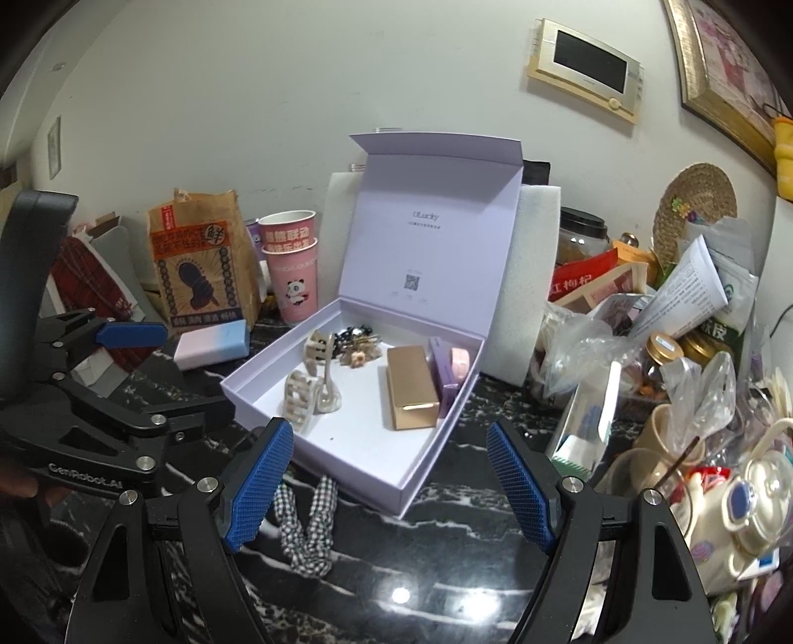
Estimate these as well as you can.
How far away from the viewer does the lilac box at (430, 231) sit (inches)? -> 14.7 inches
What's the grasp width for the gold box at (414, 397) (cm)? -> 4.8 centimeters
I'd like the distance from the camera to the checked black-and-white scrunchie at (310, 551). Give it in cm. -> 19.0 centimeters
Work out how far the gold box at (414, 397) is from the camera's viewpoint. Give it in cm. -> 31.0 centimeters
